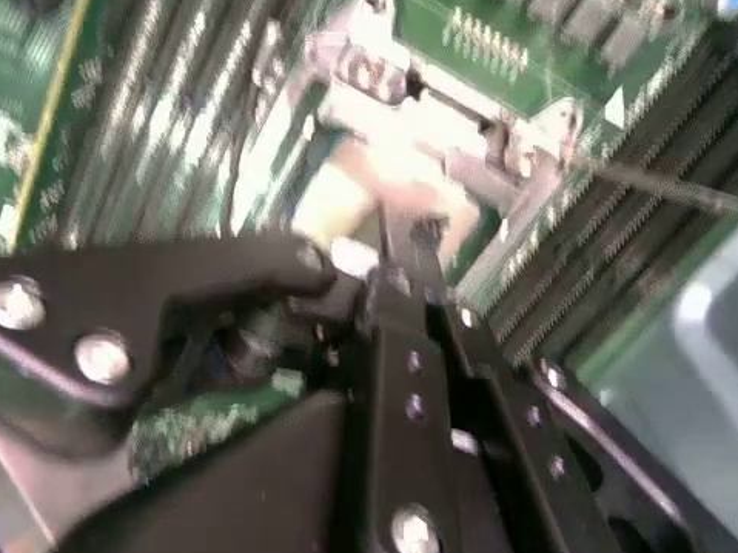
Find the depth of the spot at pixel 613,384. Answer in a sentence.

The range from the camera to the spot at pixel 613,384 is 193 mm.

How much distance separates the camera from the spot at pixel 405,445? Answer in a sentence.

The camera is separated from the spot at pixel 405,445 by 75 mm.

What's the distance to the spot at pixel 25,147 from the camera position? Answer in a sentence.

The spot at pixel 25,147 is at a depth of 155 mm.

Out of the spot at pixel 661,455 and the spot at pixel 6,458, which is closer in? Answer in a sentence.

In the depth comparison of the spot at pixel 661,455 and the spot at pixel 6,458, the closer one is the spot at pixel 6,458.

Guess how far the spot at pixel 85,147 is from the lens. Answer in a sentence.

The estimated depth of the spot at pixel 85,147 from the camera is 151 mm.

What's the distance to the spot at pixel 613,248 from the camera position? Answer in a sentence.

The z-distance from the camera to the spot at pixel 613,248 is 175 mm.

